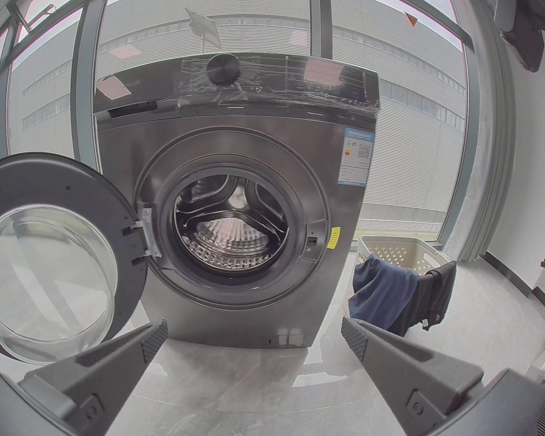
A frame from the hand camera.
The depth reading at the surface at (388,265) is 52.9 centimetres.
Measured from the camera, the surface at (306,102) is 29.7 centimetres away.
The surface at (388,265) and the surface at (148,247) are 69.7 centimetres apart.
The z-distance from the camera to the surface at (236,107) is 29.5 centimetres.
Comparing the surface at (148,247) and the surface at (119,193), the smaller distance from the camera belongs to the surface at (119,193).
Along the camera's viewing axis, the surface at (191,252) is 49.6 centimetres out.
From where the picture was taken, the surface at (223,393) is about 41.0 centimetres away.
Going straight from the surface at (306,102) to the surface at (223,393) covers 78.2 centimetres.
